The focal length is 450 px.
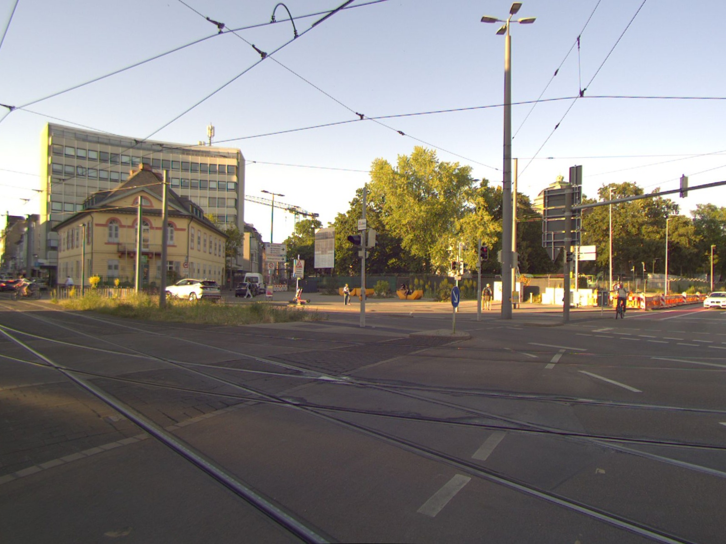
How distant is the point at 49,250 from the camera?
256 ft

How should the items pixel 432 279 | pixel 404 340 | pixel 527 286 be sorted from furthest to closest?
pixel 432 279
pixel 527 286
pixel 404 340

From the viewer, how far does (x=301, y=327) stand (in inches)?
541

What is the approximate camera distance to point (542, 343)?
10.8m

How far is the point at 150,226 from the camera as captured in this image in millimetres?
51315

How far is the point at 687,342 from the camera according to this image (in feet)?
37.4

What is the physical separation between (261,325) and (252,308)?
3.87m

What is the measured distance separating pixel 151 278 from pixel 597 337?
163 ft

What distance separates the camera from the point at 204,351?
30.4 feet

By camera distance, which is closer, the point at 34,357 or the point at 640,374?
the point at 640,374

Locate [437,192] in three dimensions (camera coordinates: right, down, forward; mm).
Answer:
(10749, -10925, 64328)

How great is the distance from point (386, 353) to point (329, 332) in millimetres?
3650

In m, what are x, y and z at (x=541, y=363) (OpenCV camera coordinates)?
(3.32, 1.64, 8.28)

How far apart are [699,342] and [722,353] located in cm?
209

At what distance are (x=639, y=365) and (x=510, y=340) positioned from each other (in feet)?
11.6

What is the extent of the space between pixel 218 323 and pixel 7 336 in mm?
5548

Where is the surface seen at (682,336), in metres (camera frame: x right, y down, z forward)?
(9.36, 1.81, 13.00)

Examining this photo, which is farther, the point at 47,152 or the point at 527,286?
the point at 47,152

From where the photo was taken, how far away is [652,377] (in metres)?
7.17

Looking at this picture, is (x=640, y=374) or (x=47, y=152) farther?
(x=47, y=152)

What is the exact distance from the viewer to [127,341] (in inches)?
423

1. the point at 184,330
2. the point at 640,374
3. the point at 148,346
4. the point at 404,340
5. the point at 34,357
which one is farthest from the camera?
the point at 184,330

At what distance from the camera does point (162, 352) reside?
9.10 m
